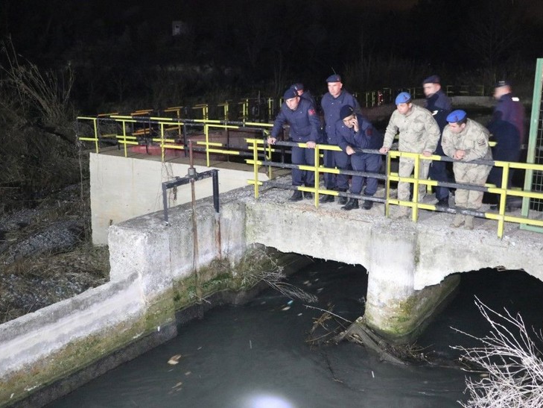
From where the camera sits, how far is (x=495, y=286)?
9.79 m

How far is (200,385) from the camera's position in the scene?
23.8 ft

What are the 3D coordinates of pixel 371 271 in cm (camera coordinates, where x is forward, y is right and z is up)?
(783, 132, -89)

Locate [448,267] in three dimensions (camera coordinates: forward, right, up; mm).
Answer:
(7243, 2169, -778)

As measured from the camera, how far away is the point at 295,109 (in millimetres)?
8435

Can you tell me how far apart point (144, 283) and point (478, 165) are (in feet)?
14.5

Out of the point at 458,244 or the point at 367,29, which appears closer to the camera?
the point at 458,244

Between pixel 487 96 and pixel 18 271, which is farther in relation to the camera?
pixel 487 96

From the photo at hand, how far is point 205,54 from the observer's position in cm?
4069

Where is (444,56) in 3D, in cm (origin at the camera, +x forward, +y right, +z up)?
(4475, 1312, 1119)

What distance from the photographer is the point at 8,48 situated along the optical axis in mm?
25360

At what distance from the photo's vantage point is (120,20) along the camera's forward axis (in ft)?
142

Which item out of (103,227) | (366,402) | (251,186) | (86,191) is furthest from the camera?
(86,191)

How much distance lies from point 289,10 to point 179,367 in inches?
1617

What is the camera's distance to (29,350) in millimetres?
6574

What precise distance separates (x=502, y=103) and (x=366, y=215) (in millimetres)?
2239

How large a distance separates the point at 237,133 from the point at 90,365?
27.7 feet

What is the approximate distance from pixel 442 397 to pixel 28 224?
11.2 metres

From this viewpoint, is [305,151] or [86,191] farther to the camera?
[86,191]

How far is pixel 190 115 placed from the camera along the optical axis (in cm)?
2182

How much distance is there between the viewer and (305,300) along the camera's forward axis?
9.39m

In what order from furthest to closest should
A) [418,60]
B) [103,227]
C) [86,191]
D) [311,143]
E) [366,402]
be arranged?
[418,60] > [86,191] > [103,227] > [311,143] > [366,402]

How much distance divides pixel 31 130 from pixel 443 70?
82.7 ft
